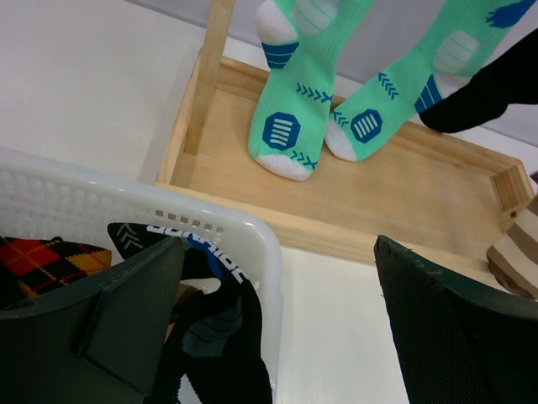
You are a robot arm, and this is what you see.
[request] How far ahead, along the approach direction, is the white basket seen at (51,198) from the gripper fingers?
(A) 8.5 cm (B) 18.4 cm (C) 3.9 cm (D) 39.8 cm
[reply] A
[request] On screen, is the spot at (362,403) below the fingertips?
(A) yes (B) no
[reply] A
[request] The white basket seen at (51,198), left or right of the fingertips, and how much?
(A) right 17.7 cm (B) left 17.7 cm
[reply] B
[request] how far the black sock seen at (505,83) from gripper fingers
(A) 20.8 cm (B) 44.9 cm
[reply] B
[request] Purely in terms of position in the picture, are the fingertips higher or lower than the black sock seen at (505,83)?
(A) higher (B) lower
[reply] B
